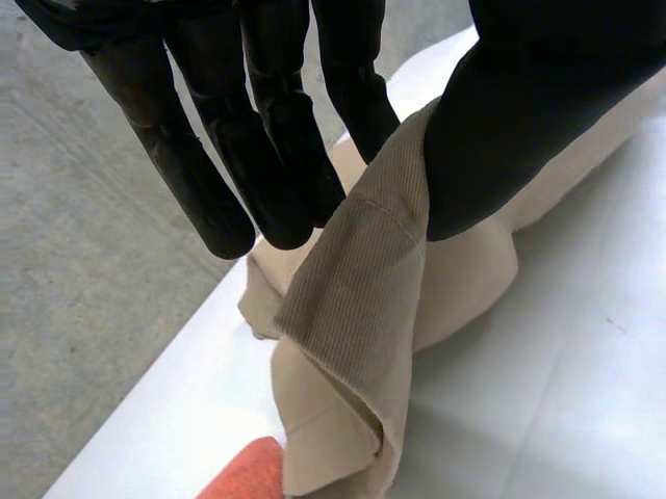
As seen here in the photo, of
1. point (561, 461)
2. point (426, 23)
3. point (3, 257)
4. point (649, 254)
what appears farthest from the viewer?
point (426, 23)

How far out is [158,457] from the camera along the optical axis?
41.6 cm

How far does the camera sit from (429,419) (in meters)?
0.252

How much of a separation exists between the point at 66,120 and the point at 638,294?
0.645 meters

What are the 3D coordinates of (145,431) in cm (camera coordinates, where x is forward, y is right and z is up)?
(47.3, -22.0, -20.9)

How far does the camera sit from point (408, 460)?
9.50 inches

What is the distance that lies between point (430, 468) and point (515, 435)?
5.1 centimetres

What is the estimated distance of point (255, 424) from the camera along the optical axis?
0.354 meters

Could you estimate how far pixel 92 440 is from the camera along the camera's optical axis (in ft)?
1.810

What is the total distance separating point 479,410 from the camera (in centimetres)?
24.0

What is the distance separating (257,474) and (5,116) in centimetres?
52.6

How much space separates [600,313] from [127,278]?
1.878 feet

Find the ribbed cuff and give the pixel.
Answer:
(359, 282)

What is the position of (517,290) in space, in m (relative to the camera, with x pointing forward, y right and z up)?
(0.284, 0.128, -0.026)

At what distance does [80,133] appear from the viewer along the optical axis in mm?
548

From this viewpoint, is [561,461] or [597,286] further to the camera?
[597,286]

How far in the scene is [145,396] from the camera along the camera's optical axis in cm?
54.2

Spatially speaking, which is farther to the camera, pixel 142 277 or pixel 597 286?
pixel 142 277
